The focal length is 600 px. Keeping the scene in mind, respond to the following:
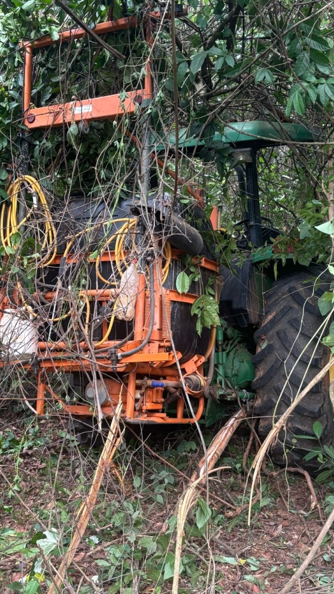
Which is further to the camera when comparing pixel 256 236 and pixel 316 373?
pixel 256 236

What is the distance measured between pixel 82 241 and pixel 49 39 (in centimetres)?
110

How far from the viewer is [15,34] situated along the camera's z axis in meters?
3.21

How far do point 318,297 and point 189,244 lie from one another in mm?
816

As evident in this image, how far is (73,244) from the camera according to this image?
2.98 meters

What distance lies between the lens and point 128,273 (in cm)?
270

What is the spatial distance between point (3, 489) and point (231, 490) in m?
1.23

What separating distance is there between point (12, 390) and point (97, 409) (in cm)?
100

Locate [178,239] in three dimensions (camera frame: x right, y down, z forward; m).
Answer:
(0.05, -0.27, 2.78)

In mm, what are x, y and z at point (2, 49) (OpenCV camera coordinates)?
(-892, -1339, 3253)

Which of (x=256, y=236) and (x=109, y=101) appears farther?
(x=256, y=236)

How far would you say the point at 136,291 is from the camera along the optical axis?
8.93 feet

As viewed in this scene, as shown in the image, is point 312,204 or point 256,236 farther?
point 256,236

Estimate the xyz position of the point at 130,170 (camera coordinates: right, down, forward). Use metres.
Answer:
(-0.18, -0.61, 2.91)

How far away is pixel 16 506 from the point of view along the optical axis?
10.1 feet

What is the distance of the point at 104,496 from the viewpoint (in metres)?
2.87

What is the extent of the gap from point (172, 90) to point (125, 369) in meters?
1.38

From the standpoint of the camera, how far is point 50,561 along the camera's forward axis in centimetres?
229

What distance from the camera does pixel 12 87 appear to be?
3.28m

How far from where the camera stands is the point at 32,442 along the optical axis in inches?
149

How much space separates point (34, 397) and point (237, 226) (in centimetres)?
165
